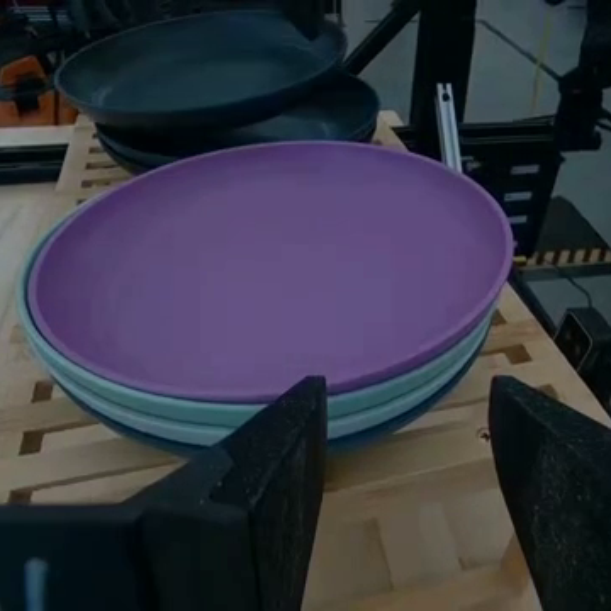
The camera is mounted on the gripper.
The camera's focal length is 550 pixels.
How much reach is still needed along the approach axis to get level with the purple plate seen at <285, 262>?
17.2 cm
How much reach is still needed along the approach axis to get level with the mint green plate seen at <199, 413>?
5.0 cm
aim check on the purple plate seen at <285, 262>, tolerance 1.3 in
no
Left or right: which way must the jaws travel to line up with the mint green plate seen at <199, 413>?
left
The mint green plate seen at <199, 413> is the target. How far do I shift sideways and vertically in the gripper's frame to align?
left: 6.1 cm, then down: 3.1 cm
